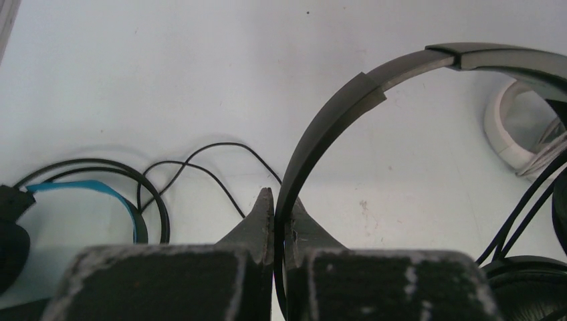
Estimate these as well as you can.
Tell me if point (60, 203) is nearer to the camera than 100 mm. True or false? False.
What is the true 3D distance from point (377, 231) to point (394, 206)? 45 mm.
how far apart point (385, 23) and point (233, 182) 390 mm.
nearer the camera? point (385, 23) or point (233, 182) Point (233, 182).
please estimate depth for point (377, 231) 392 mm.
what depth is point (116, 208) at 353 mm.
What's the depth to point (255, 31)? 462 mm.
Say the depth of point (394, 206). 406 mm.
